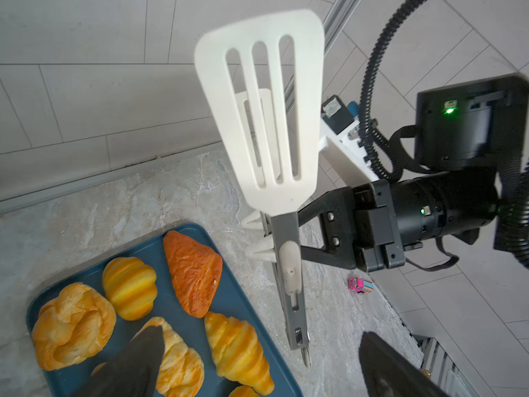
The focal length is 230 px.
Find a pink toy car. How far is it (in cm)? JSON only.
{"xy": [360, 285], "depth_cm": 55.5}
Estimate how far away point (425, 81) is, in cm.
44.5
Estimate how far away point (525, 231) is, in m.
0.15
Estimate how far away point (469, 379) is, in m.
0.59
